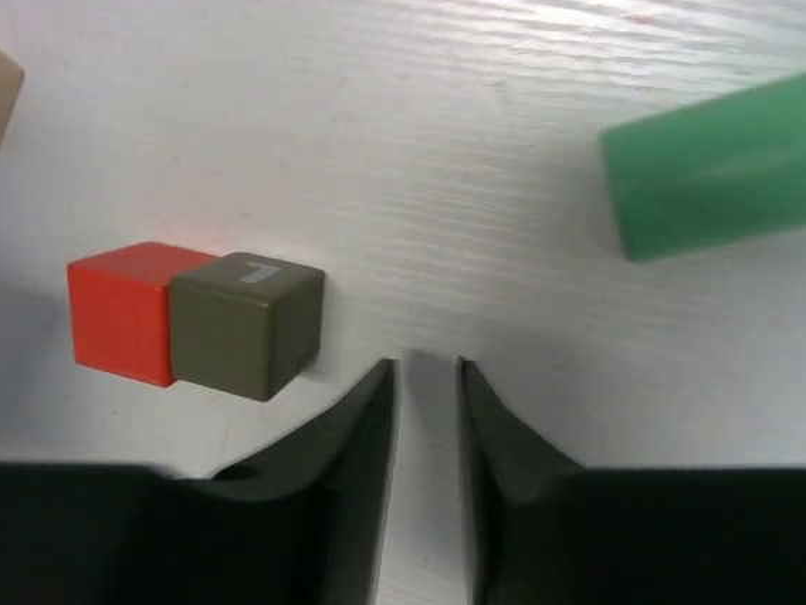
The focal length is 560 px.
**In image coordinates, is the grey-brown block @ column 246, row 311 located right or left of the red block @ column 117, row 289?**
right

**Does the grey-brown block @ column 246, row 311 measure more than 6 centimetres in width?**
no

